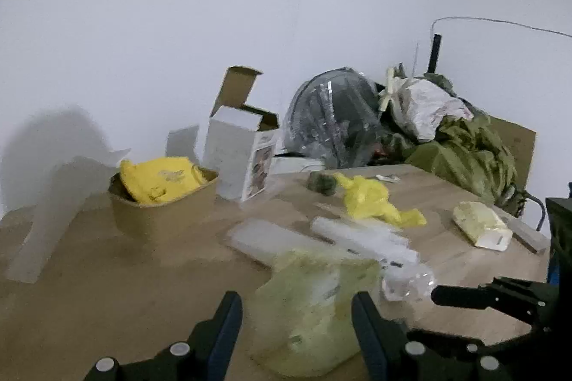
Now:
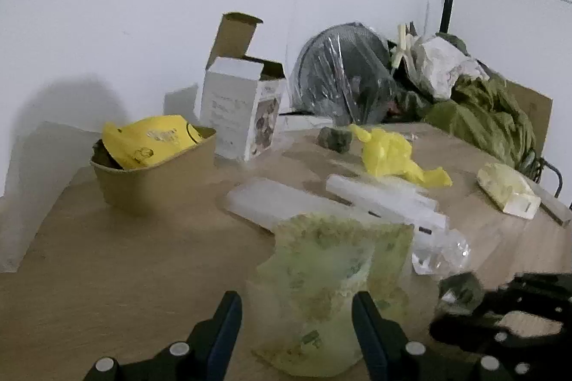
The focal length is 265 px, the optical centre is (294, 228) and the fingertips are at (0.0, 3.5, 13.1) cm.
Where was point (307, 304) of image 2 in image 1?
[292, 314]
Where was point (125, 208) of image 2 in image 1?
[137, 238]
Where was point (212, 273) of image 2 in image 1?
[215, 296]
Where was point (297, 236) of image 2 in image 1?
[286, 266]
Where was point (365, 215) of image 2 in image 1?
[344, 252]
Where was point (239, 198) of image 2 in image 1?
[237, 234]
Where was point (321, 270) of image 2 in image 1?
[305, 292]
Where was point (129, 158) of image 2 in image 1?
[145, 195]
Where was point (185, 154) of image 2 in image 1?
[193, 194]
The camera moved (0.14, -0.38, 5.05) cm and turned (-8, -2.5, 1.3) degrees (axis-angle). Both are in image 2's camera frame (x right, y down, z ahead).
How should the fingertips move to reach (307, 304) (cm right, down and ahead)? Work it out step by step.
Same point in image 1: (292, 314)
Lens distortion: small
Corrected for the turn = (292, 314) rotated by (8, 2.5, -1.3) degrees = (305, 275)
Disparity in y = 275 - 304 = -29 px
Pixels from centre = 275 - 228 = 47 px
Depth = (focal length * move down - pixels from centre * move ahead) / disparity = (265 * (-0.38) - 47 * 5.05) / (-29) = (-100.7 - 237.35) / (-29) = -338.05 / (-29) = 11.7 cm
Right of the camera = (x - centre x) * depth / focal length = (307 - 294) * 11.7 / 265 = 0.6 cm
Down from the camera = (y - centre y) * depth / focal length = (304 - 228) * 11.7 / 265 = 3.4 cm
From the fingertips = (right, down, depth) - fingertips = (0.6, 3.4, 11.7) - (0.0, 3.5, 13.1) = (0.6, -0.1, -1.4) cm
Between the fingers? yes
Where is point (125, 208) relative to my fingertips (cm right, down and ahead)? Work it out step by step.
Same point in image 1: (137, 238)
Lens distortion: too large to triangulate
Depth ≈ 25.1 cm
Right of the camera ≈ -18.9 cm
Down from the camera ≈ -2.2 cm
From the fingertips = (right, down, depth) - fingertips = (-18.9, -2.2, 25.1) - (0.0, 3.5, 13.1) = (-18.9, -5.7, 12.0) cm
Between the fingers? no
